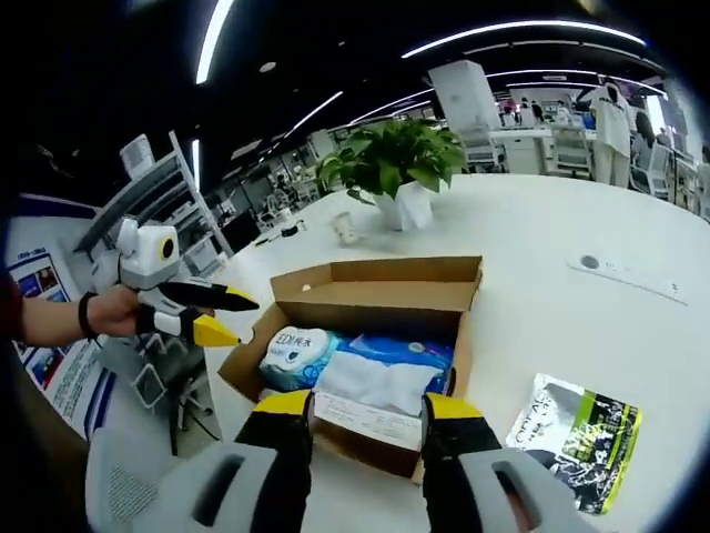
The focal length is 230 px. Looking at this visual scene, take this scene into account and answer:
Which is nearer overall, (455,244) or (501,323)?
(501,323)

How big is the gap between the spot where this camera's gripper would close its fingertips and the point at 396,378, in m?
0.08

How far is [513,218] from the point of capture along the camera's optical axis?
18.71 inches

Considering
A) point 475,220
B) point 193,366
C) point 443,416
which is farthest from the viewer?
point 193,366

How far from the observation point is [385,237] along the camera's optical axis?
0.63 meters

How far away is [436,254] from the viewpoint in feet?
1.52

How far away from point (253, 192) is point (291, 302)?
21.188 feet

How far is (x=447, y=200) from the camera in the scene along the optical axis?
70.9 cm

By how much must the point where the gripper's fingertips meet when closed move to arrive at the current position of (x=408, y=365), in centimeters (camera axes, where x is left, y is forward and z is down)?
(-2.8, 8.3, 2.0)

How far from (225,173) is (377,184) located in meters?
6.43

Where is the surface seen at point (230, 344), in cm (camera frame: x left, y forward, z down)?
(13.1, 19.2, 5.6)

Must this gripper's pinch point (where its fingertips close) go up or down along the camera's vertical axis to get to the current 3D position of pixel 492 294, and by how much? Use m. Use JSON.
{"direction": "up", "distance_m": 0.043}

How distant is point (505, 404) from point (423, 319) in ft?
0.43

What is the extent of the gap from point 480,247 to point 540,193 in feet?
1.24

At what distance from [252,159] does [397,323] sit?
673.0 cm

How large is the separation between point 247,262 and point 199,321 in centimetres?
93.3

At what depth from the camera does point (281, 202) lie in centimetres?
522.5

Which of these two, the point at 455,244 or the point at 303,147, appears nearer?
the point at 455,244

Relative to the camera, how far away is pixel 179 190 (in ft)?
7.02

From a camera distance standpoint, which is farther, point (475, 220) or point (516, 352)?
point (475, 220)

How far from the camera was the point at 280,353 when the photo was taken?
29.6 cm

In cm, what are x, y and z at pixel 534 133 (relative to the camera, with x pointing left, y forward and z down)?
(-206.7, 187.6, -189.0)

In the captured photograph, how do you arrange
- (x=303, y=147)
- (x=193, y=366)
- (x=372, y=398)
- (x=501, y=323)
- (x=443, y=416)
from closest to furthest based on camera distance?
(x=443, y=416) → (x=372, y=398) → (x=501, y=323) → (x=193, y=366) → (x=303, y=147)

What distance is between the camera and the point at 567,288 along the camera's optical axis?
0.26m

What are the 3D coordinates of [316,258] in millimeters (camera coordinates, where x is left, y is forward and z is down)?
(150, 688, -84)

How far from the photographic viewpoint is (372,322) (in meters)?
0.27

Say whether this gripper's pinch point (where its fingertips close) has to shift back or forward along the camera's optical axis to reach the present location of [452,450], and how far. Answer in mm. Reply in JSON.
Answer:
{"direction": "back", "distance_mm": 66}
